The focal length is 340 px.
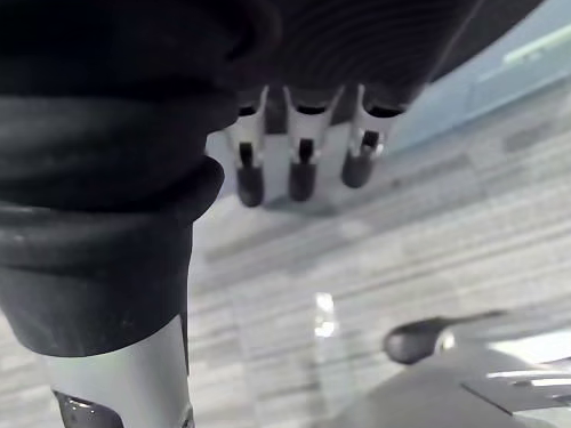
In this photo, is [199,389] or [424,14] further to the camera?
[199,389]

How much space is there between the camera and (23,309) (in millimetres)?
61

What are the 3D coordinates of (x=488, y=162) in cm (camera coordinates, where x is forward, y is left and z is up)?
(55.3, -32.9, 8.3)

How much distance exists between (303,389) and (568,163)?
562 mm

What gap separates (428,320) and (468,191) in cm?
22.0

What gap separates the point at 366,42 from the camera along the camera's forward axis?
0.063 m

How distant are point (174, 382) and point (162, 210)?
0.160 feet

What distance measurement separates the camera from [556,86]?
0.536 m

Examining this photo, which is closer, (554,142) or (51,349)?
(51,349)

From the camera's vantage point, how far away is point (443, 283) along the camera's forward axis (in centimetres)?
54.1

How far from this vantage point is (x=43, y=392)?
859mm

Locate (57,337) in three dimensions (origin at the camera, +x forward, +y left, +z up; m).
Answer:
(0.065, 0.043, -0.023)

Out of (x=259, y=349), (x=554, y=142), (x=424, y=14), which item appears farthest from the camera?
(x=259, y=349)

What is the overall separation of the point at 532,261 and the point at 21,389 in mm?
1203

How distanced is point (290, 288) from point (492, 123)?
0.442 metres

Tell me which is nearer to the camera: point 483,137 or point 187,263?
point 187,263

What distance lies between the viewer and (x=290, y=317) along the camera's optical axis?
2.039ft

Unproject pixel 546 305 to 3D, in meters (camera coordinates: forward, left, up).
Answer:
(0.489, -0.386, -0.135)

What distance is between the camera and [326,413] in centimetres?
56.8

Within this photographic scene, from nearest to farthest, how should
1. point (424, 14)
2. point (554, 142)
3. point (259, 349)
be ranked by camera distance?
point (424, 14) < point (554, 142) < point (259, 349)

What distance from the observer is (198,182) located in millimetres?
64

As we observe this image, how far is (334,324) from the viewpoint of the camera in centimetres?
58.9

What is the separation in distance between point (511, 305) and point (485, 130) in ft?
0.924
